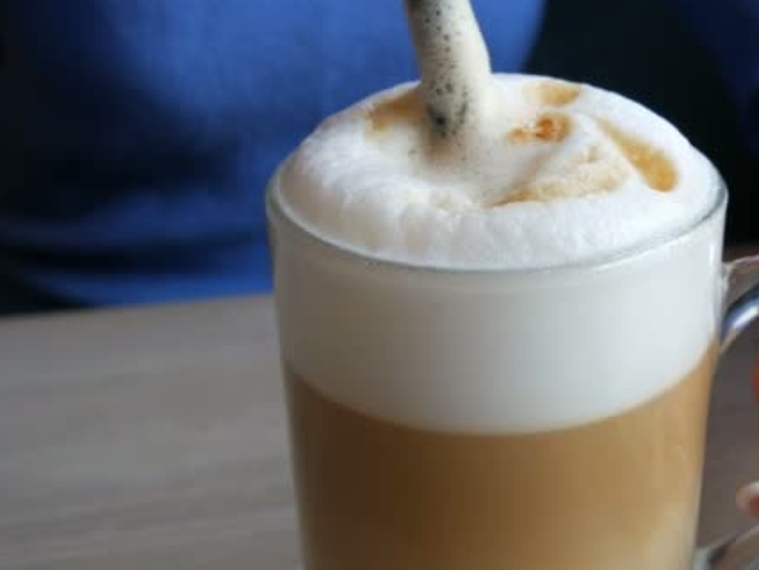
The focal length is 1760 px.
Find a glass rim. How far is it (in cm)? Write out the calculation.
Location: (572, 266)
Edge pixels: (269, 223), (711, 219)
Apparent span = sqrt((711 - 269)^2 + (223 - 219)^2) = 442 px
Physical span ≈ 7.5 cm
Distance = focal length * physical span / apparent span = 1760 * 7.5 / 442 = 29.9 cm
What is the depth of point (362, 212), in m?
0.290
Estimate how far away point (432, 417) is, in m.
0.297
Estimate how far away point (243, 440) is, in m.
0.427
